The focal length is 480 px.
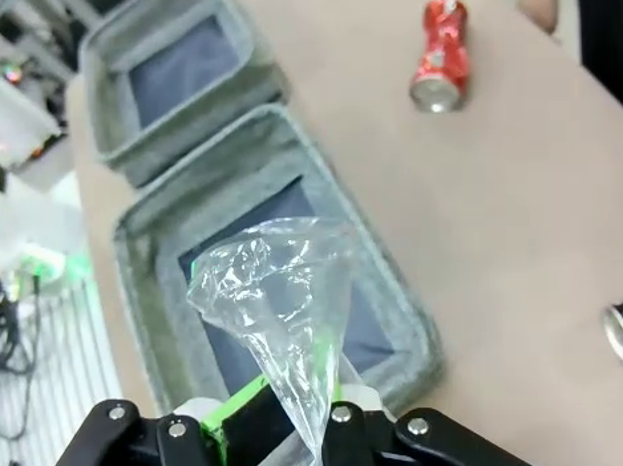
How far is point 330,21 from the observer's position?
0.582 m

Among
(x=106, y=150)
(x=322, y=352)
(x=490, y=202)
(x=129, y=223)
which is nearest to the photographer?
(x=322, y=352)

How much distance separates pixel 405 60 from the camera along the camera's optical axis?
51.8cm

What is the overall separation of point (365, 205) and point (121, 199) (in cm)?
32.2

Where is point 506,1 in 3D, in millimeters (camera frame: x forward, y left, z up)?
(500, -233, 272)

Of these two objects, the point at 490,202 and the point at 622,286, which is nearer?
the point at 622,286

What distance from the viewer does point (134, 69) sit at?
0.688 meters

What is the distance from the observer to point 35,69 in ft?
7.048

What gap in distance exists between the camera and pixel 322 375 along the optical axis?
4.56 inches

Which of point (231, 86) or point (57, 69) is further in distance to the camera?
point (57, 69)

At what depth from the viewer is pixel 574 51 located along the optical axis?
141.5 cm

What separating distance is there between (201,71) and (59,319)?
0.478m

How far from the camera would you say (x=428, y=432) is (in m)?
0.099

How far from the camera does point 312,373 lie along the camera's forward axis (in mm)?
116

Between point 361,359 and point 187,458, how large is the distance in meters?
0.324

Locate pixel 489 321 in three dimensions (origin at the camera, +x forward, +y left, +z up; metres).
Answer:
(0.384, -0.149, -0.073)

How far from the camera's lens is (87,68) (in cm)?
61.1

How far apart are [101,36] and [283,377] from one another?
0.702 m

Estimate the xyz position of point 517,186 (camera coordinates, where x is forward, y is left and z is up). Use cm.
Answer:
(41.8, -18.8, 4.3)

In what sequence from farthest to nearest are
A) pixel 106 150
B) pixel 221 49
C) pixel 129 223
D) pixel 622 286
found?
pixel 221 49 > pixel 106 150 > pixel 129 223 > pixel 622 286

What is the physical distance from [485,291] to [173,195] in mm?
314

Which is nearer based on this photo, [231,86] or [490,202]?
[490,202]

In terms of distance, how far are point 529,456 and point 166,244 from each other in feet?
1.355
